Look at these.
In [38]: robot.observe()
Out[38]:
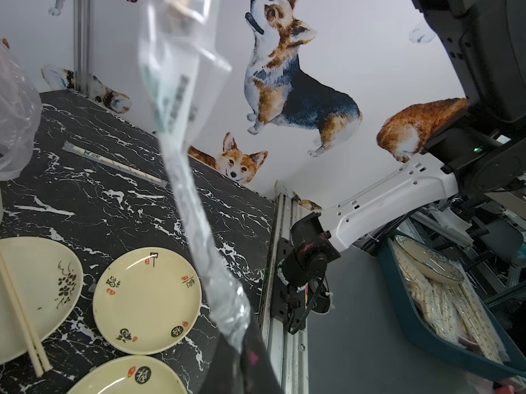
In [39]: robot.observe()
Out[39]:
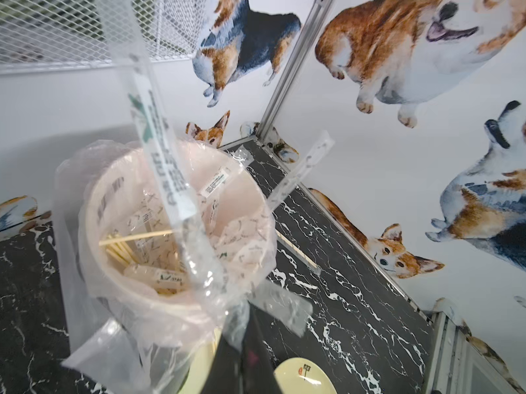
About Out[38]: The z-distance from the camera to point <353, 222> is 0.375 m.
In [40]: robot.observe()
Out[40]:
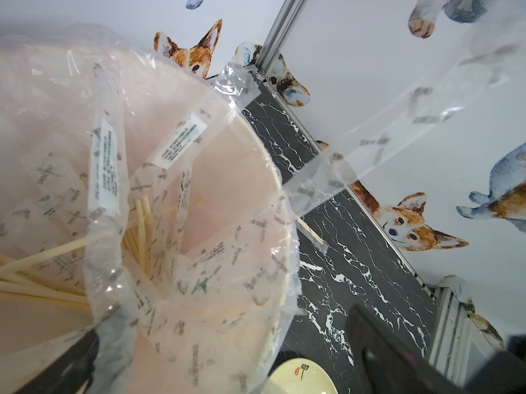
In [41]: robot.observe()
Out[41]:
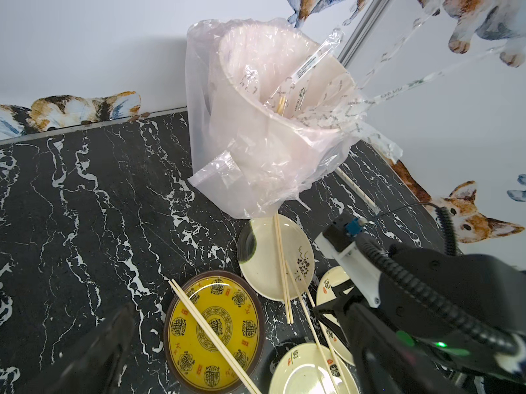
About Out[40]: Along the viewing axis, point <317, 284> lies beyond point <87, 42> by 0.312 m.
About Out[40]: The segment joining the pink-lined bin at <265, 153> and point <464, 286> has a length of 0.674 m.
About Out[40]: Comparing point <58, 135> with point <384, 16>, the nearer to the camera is point <58, 135>.
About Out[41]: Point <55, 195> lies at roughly 0.329 m from the camera.
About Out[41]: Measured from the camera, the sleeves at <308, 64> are 0.326 m away.
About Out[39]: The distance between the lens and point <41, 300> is 0.314 m.
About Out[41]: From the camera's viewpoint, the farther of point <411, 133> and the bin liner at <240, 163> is point <411, 133>.
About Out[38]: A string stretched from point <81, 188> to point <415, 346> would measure 0.776 m.
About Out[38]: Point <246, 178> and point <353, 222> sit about 0.429 m from each other.
